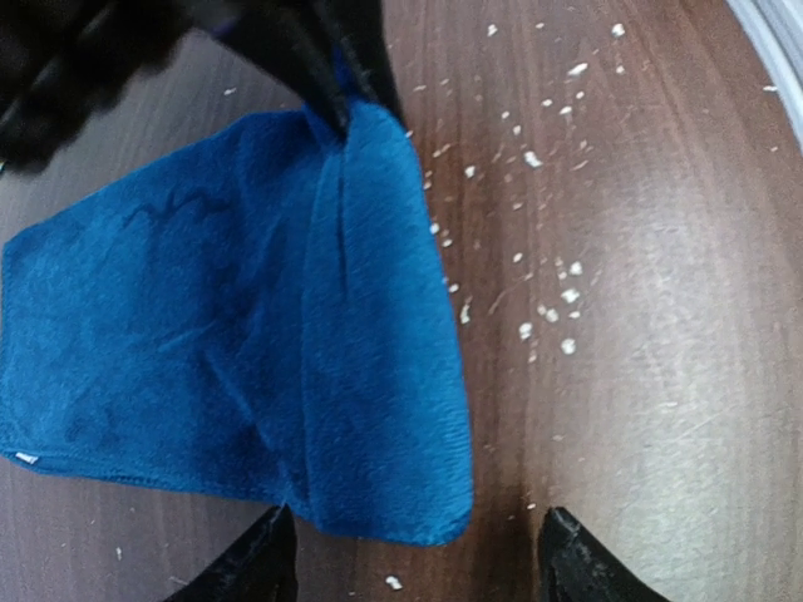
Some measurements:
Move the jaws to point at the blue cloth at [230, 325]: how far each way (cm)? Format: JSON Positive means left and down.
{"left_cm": 6.6, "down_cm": -2.6}
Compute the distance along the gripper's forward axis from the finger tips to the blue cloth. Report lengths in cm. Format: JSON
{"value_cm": 6.1}
